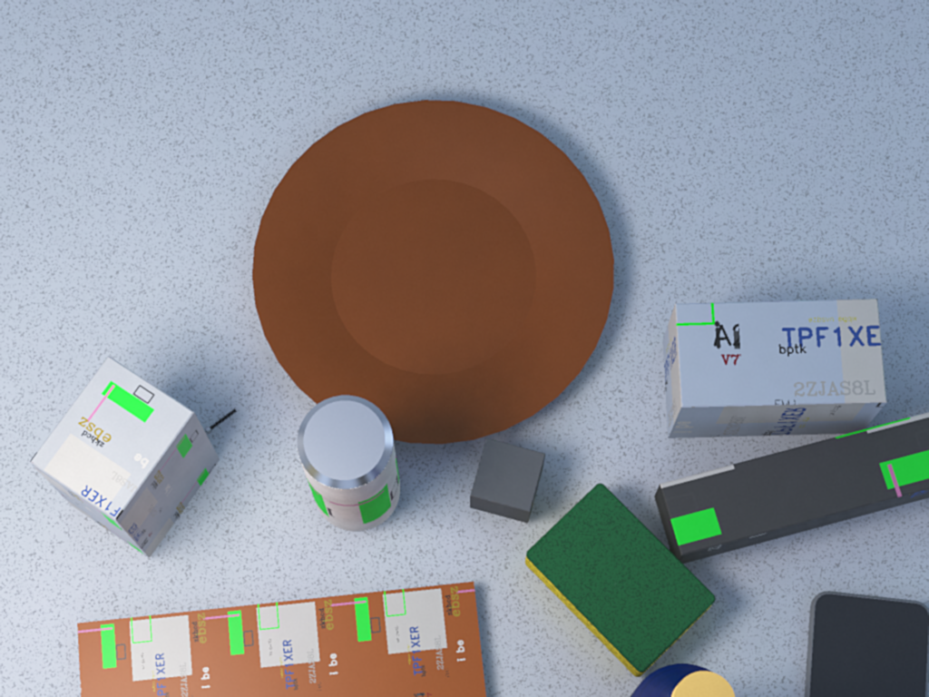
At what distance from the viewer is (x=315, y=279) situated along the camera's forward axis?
124.7 cm

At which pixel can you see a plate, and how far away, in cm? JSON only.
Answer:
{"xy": [435, 269], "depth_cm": 125.2}

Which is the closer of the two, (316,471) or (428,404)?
(316,471)

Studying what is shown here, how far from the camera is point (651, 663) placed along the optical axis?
3.800 feet

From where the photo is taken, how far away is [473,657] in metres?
1.18

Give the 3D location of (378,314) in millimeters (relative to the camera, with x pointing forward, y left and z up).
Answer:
(1244, 54, 21)

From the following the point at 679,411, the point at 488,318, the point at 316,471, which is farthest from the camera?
the point at 488,318

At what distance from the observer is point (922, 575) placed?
47.33 inches

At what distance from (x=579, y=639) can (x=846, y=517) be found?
178mm

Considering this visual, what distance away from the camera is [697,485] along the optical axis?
1178mm

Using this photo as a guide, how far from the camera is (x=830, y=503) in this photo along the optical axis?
3.856ft

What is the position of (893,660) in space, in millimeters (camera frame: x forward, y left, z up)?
(1180, -255, -186)

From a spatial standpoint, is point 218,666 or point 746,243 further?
point 746,243

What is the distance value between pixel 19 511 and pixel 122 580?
78mm

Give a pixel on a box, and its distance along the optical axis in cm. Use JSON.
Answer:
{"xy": [127, 456], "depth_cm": 109.9}

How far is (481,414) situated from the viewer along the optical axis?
1214mm

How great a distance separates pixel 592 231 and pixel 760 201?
11.3cm

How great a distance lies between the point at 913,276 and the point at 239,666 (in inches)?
19.11

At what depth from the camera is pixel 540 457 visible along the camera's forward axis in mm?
1185
